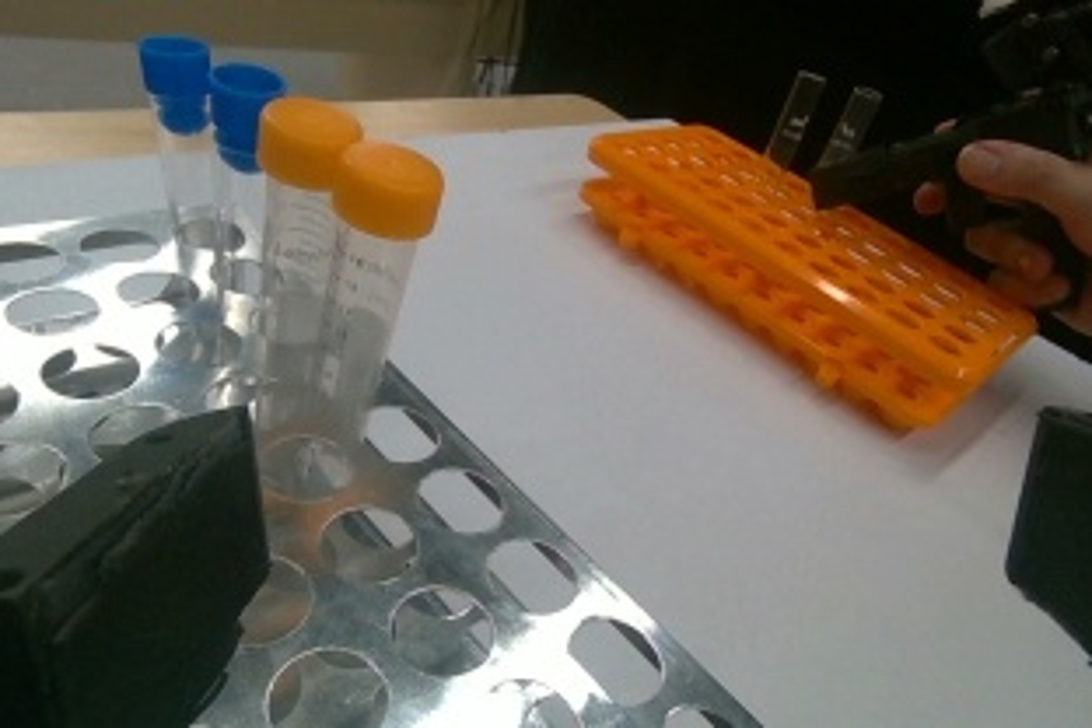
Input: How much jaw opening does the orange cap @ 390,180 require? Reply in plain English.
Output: About 2.0 centimeters.
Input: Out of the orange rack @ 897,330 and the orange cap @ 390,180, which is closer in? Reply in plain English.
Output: The orange cap is nearer.
